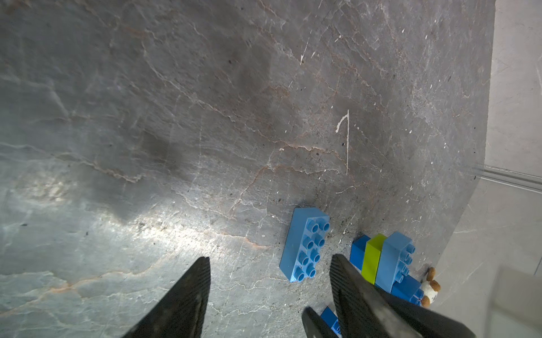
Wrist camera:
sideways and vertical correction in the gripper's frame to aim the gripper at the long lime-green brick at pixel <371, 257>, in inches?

Shift 5 in to the right and 5 in down.

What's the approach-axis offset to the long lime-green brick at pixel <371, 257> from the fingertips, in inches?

Estimated 4 in.

